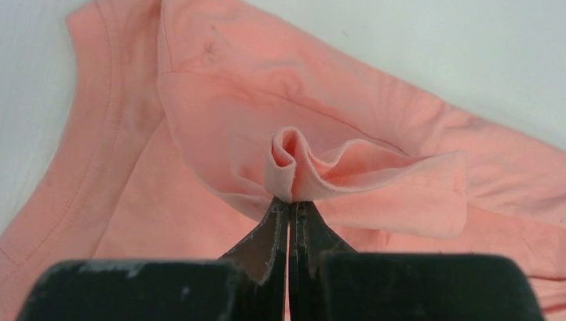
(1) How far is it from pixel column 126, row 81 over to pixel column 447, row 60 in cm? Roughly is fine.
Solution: 26
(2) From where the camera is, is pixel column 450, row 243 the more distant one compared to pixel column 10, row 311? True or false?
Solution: true
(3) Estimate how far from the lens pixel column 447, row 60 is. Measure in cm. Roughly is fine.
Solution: 29
